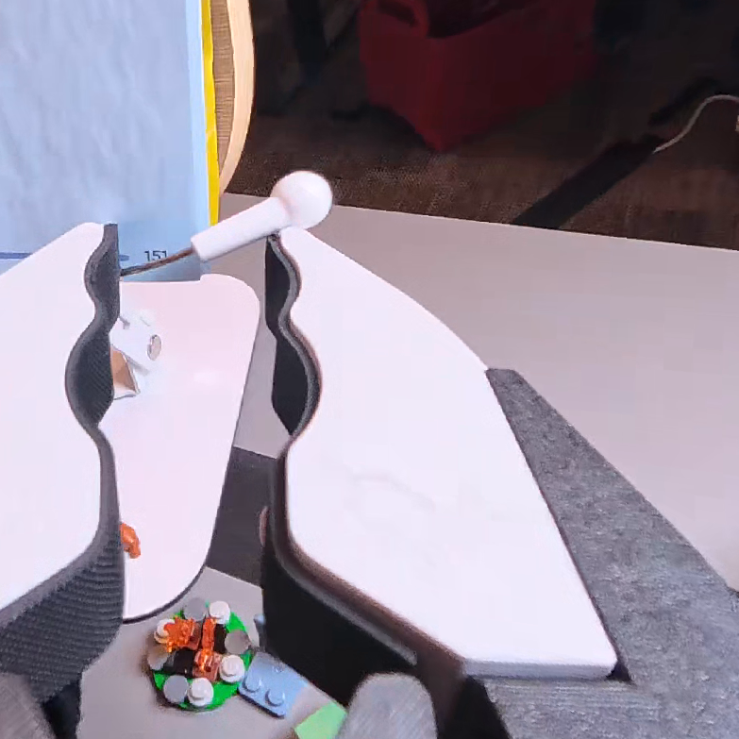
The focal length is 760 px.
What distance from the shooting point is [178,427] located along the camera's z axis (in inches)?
11.85

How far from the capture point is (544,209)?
1.50 metres

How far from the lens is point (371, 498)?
0.265 ft

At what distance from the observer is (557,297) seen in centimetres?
33.3

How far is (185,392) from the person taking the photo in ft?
1.02

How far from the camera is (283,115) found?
1.84 m

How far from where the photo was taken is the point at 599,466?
3.54 inches

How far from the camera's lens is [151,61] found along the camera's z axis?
122mm
